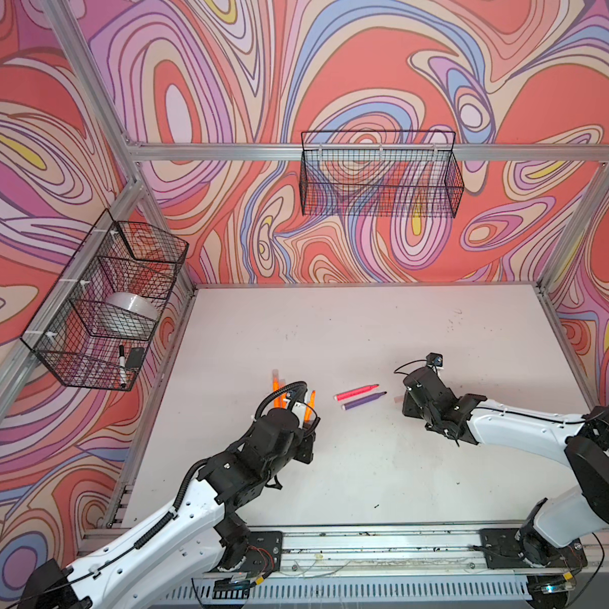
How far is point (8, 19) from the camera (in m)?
0.615
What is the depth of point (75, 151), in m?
0.767
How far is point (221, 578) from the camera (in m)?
0.719
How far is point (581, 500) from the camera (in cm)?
51.6
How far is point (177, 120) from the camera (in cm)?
87.7
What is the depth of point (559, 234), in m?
1.156
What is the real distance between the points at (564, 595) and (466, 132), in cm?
102.8
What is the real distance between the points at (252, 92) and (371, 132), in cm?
29.0
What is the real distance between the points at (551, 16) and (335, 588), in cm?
121.0
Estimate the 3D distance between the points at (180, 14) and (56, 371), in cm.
72.6
